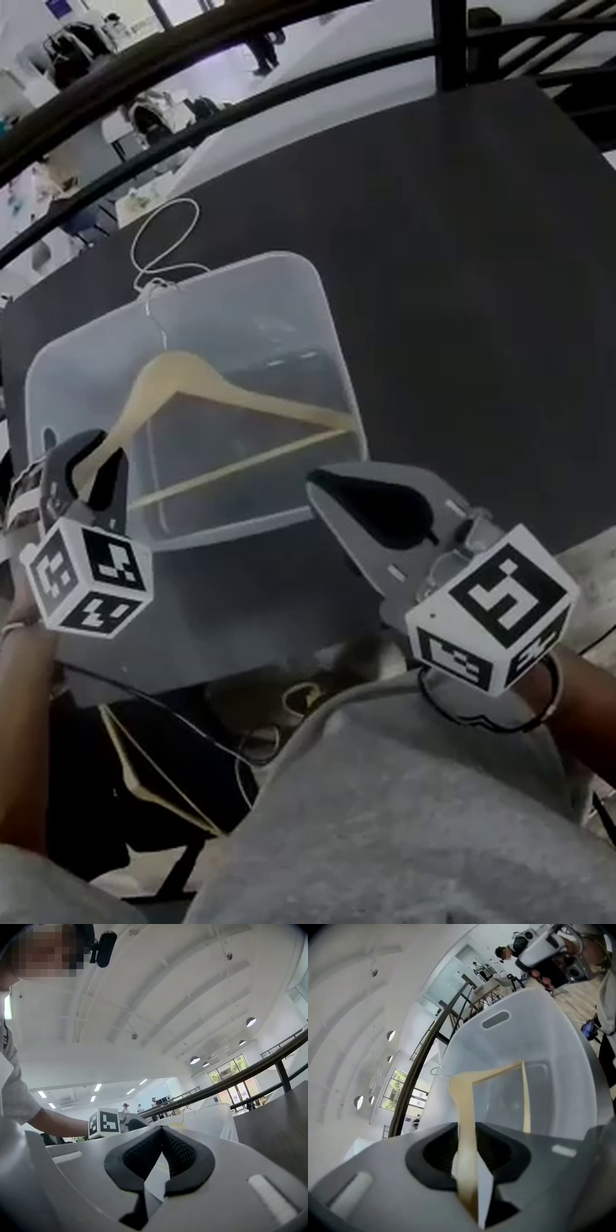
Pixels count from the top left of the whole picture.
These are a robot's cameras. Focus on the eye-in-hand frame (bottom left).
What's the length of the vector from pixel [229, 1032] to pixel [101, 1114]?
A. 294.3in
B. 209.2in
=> A
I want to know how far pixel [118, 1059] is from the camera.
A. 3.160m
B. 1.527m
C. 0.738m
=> A
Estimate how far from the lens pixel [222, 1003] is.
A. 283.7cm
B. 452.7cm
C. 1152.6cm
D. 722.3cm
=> A
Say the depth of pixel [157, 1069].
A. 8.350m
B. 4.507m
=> B
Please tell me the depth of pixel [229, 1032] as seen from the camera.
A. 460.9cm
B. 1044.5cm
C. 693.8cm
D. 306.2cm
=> A
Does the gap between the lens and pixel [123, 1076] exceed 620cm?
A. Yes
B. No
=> B
